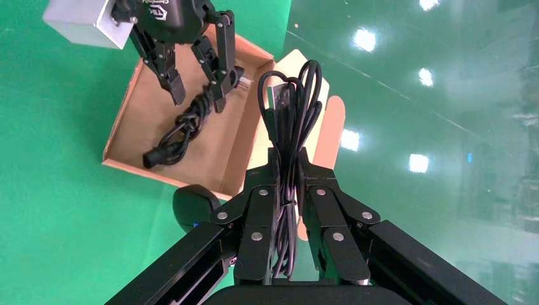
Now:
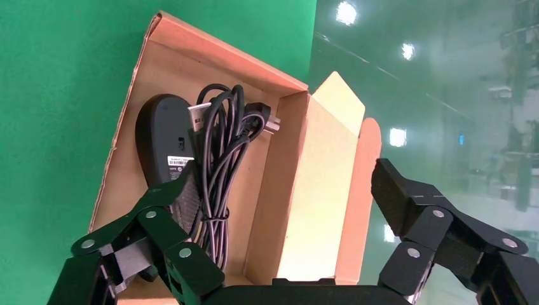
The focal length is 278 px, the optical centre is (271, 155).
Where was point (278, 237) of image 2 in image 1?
[244, 161]
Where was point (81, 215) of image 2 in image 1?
[110, 120]
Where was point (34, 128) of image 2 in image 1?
[89, 62]
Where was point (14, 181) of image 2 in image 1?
[75, 91]
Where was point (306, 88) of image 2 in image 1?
[272, 57]
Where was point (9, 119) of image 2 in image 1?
[76, 55]
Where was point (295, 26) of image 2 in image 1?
[271, 20]
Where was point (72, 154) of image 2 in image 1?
[109, 82]
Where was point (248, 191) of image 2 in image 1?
[227, 131]
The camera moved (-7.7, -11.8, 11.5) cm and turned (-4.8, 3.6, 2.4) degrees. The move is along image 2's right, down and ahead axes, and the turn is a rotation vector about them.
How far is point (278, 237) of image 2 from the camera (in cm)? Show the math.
In image 1: (244, 161)
Lens distortion: small
Without the rotation = (244, 161) rotated by (4.8, -3.6, -2.4) degrees = (226, 139)
Shift in y = 139 - 237 = -98 px
Pixels from centre = 139 - 155 = -16 px
Depth = (focal length · move down - pixels from centre · move ahead) / shift = (278 · (-11.8) - (-16) · 11.5) / (-98) = (-3280.4 - (-184)) / (-98) = -3096.4 / (-98) = 31.6 cm
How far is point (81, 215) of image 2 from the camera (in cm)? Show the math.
In image 1: (110, 120)
Lens distortion: small
Without the rotation = (110, 120) rotated by (4.8, -3.6, -2.4) degrees = (81, 102)
Shift in y = 102 - 215 = -113 px
Pixels from centre = 102 - 155 = -53 px
Depth = (focal length · move down - pixels from centre · move ahead) / shift = (278 · (-11.8) - (-53) · 11.5) / (-113) = (-3280.4 - (-609.5)) / (-113) = -2670.9 / (-113) = 23.6 cm
